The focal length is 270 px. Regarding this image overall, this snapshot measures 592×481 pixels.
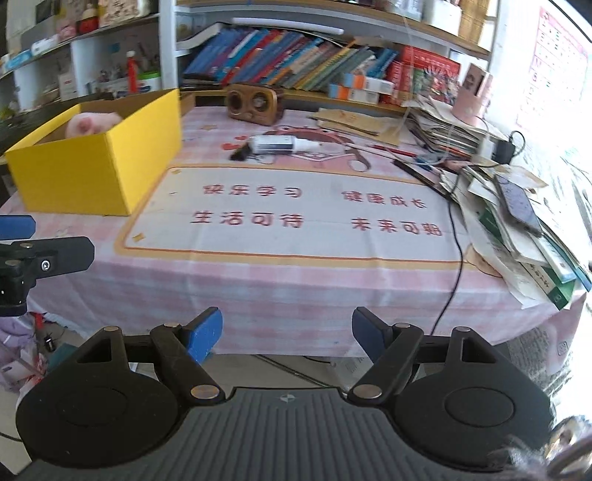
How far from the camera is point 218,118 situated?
0.60 m

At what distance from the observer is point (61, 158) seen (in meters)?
0.25

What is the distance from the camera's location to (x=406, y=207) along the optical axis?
0.38 meters

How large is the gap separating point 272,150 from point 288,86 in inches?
16.24

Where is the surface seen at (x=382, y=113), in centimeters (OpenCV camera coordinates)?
(28.0, -38.3, 69.9)

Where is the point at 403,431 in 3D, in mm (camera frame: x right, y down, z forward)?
(23, 35, 40)

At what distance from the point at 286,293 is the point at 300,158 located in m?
0.27

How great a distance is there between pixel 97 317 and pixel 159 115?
0.32 meters

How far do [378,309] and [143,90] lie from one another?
87.8cm

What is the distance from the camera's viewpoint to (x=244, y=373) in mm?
890

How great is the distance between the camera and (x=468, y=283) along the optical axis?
0.912ft

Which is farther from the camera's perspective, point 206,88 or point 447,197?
point 206,88

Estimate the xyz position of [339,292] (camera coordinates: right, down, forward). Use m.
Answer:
(0.054, 0.047, 0.270)

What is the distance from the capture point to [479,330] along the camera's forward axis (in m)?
0.31

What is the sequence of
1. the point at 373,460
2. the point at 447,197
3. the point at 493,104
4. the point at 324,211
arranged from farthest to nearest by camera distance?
the point at 493,104
the point at 447,197
the point at 324,211
the point at 373,460

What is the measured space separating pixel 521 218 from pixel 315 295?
33.3cm

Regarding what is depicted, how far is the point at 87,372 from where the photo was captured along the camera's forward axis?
0.05 metres

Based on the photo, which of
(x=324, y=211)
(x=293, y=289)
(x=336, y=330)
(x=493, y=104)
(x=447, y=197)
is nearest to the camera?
(x=293, y=289)

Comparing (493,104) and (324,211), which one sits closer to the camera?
(324,211)

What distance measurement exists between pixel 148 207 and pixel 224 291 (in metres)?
0.17

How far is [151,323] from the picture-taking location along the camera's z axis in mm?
329

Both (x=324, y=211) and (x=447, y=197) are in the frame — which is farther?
(x=447, y=197)

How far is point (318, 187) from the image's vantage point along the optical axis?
0.39 m
